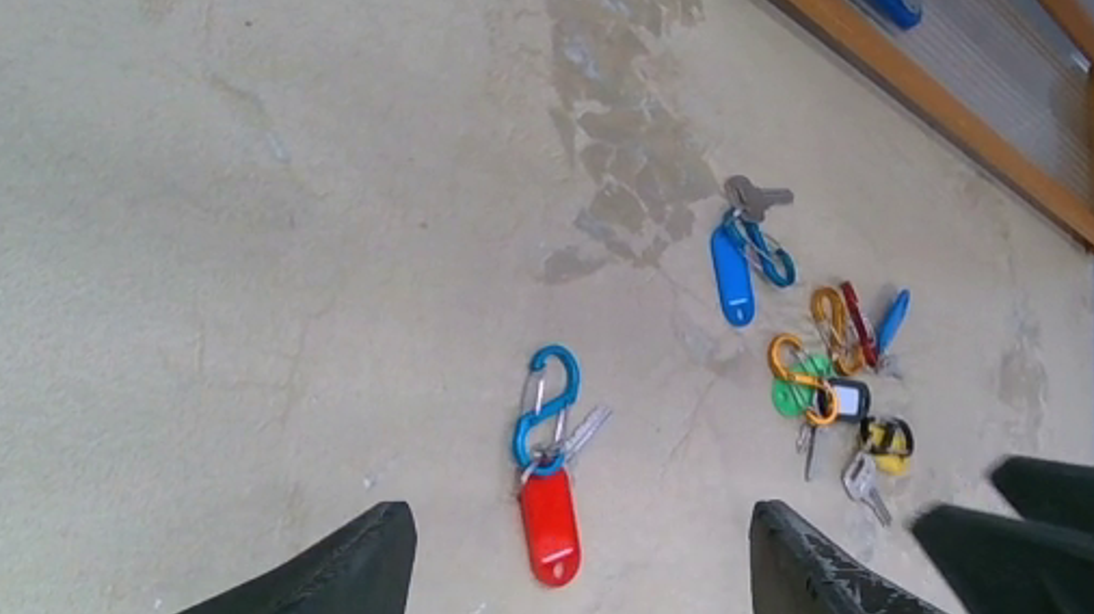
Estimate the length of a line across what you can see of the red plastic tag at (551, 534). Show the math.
Physical size ≈ 4.1 cm
Edges: (542, 479), (561, 585)
Size in the image = √((561 − 542)² + (585 − 479)²) = 108 px
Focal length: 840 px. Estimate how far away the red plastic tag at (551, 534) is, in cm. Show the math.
Distance = focal length × physical size ÷ size in the image = 840 × 4.1 ÷ 108 = 31.9 cm
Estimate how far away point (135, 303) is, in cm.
23.1
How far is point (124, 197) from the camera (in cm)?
23.0
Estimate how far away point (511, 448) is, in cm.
31.1
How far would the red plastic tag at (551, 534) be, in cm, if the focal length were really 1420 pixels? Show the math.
Distance = focal length × physical size ÷ size in the image = 1420 × 4.1 ÷ 108 = 53.9 cm
